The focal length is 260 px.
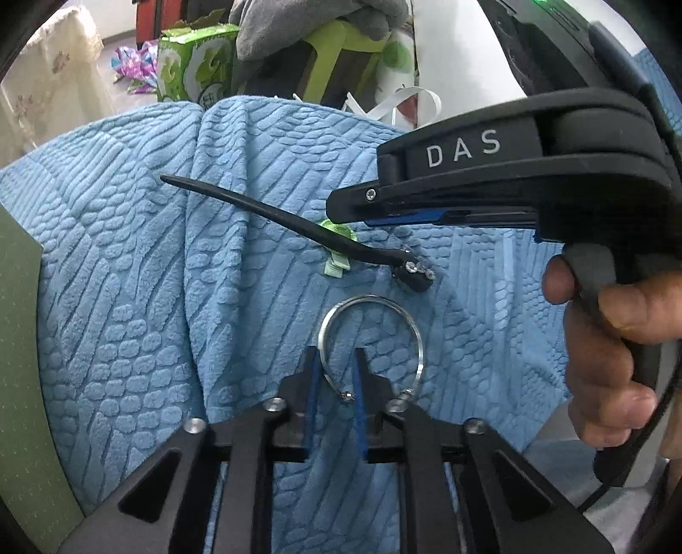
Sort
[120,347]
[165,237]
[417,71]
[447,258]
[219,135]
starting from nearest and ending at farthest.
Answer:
[120,347] < [165,237] < [219,135] < [447,258] < [417,71]

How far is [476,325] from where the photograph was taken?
7.24 inches

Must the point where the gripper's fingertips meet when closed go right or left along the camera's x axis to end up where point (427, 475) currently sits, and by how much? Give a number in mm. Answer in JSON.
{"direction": "right", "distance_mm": 22}

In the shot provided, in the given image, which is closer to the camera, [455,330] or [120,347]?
[120,347]

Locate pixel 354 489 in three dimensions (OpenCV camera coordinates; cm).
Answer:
(1.0, 11.0, 11.1)

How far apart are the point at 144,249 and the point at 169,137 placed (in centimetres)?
9.1

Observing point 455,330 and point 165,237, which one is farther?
point 455,330

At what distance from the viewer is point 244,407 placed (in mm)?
105

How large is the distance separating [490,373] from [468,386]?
0.097 feet

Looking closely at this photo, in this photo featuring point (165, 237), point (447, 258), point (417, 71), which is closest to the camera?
point (165, 237)

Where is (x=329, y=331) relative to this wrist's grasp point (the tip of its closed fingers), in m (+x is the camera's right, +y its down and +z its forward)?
(-0.003, -0.011, 0.007)

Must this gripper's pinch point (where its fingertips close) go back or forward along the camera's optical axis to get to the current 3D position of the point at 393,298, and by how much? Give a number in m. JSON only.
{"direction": "forward", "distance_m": 0.030}

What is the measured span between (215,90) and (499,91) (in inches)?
26.22

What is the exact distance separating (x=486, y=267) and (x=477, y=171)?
0.202 meters

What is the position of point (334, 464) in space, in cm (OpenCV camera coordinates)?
(0.0, 9.2, 11.3)

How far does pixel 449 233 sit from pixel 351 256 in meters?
0.111

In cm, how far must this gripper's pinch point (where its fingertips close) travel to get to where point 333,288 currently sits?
3.7

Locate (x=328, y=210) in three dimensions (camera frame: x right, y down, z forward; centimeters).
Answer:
(-0.3, -4.0, 13.6)

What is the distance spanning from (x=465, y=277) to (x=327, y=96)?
505 millimetres

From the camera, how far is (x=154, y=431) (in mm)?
88

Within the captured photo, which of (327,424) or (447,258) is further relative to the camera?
(447,258)

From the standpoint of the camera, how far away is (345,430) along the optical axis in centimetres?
12.2

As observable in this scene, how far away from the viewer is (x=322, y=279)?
146 mm

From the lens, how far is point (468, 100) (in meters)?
0.393

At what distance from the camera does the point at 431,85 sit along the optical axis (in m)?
0.467

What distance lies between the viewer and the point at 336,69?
0.407 m

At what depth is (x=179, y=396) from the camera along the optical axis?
9.6cm
